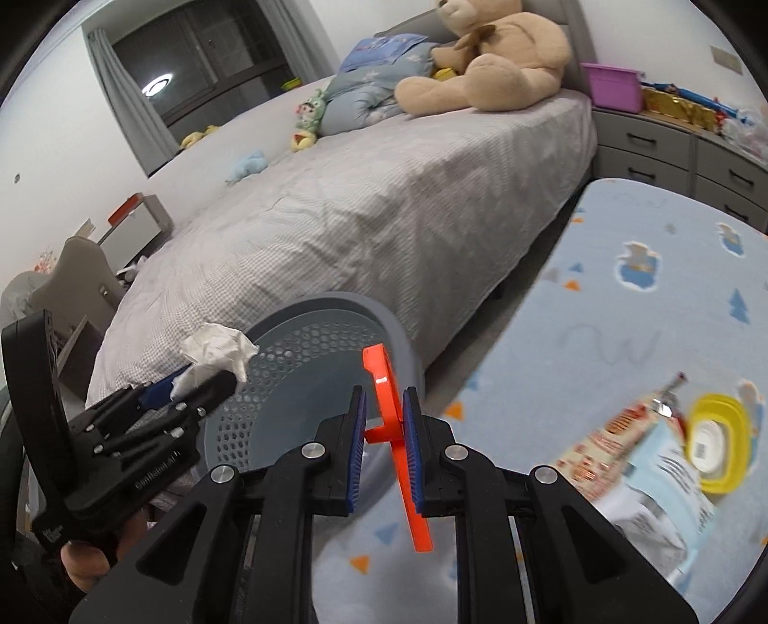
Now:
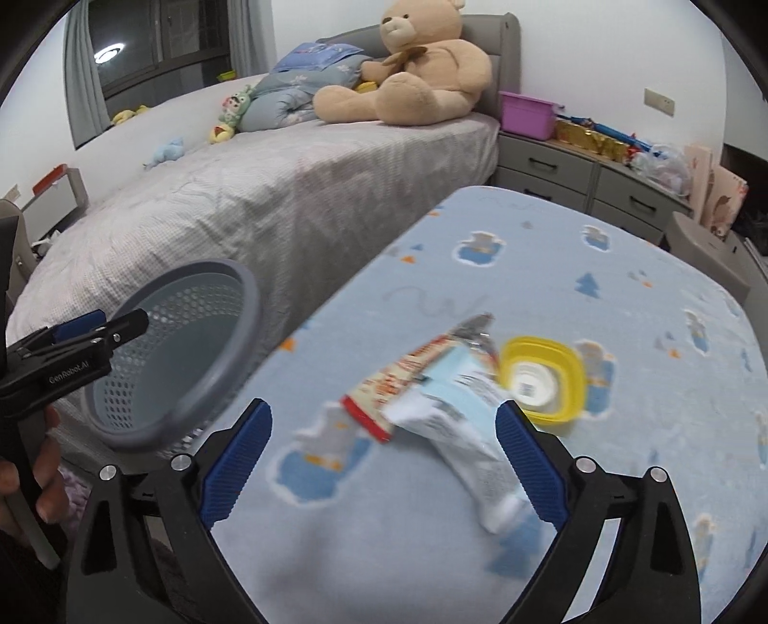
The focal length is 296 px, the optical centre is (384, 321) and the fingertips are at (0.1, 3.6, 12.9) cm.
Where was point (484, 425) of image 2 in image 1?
[680, 517]
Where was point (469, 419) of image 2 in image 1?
[668, 513]
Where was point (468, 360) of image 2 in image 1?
[666, 437]
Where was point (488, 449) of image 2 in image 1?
[677, 540]
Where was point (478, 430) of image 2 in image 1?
[674, 522]
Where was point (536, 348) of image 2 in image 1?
[713, 404]
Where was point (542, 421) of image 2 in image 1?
[711, 488]
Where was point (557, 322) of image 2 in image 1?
[721, 361]
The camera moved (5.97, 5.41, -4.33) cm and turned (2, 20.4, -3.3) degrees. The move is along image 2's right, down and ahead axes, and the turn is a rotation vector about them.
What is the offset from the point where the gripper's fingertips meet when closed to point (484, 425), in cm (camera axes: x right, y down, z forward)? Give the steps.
Same point in image 1: (680, 517)
Lens distortion: too large to triangulate
Estimated depth: about 15.6 cm
Right of the camera: about 5.7 cm
Down from the camera: about 6.0 cm
From the fingertips = (right, down, depth) - fingertips = (5.7, 6.0, 15.6) - (0.1, 3.6, 12.9) = (5.6, 2.4, 2.7) cm
Would closing now pinch that exact spot? no
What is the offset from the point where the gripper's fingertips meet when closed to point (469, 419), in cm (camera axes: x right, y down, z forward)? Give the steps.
Same point in image 1: (668, 513)
Lens distortion: too large to triangulate
Estimated depth: about 15.9 cm
Right of the camera: about 4.9 cm
Down from the camera: about 5.7 cm
From the fingertips = (right, down, depth) - fingertips = (4.9, 5.7, 15.9) - (0.1, 3.6, 12.9) = (4.8, 2.1, 3.0) cm
Would closing now pinch that exact spot? no
